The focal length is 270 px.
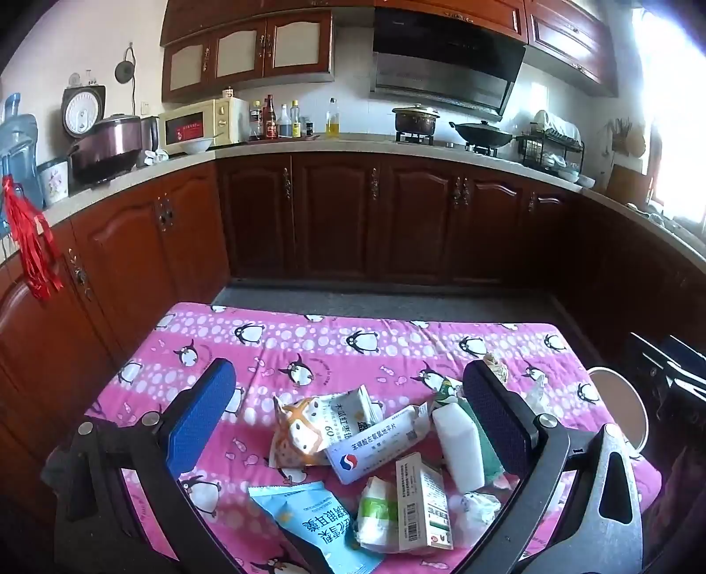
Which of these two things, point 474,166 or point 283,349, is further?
point 474,166

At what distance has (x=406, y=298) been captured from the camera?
149.3 cm

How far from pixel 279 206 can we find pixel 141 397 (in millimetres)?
1103

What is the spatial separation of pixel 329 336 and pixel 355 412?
17.1cm

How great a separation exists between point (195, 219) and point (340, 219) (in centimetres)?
67.9

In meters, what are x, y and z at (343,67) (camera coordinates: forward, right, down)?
(1.297, -0.041, -1.391)

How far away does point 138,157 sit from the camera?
715 millimetres

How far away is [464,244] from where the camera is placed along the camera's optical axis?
1.330 m

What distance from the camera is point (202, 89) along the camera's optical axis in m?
1.118

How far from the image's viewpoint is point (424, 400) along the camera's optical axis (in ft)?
1.118

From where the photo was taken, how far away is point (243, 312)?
1.601ft

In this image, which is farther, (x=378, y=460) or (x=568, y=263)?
(x=568, y=263)

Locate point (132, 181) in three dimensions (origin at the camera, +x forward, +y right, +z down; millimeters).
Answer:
(598, -677, -335)

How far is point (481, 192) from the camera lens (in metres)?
1.169

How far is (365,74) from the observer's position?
1.319 metres

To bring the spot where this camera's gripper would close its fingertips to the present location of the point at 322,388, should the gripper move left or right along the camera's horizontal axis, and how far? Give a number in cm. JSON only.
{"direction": "left", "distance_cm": 3.7}

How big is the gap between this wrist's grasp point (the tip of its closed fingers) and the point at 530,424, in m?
0.088

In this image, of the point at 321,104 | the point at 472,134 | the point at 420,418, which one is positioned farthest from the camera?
the point at 321,104

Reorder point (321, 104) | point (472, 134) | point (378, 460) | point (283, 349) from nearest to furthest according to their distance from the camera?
point (378, 460) < point (283, 349) < point (472, 134) < point (321, 104)

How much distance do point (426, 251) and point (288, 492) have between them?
130.4cm

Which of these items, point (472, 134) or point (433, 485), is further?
point (472, 134)

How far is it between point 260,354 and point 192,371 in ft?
0.377

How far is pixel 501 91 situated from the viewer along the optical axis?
3.961 feet

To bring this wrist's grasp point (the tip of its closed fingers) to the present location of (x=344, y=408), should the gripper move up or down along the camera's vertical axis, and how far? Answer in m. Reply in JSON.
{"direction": "down", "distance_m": 0.104}

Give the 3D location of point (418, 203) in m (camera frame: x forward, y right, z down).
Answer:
(1.224, 0.330, -0.405)

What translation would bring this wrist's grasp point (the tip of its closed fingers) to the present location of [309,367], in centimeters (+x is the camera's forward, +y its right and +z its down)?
(25.6, -5.9, 8.1)

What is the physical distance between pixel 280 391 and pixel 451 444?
23.4 centimetres
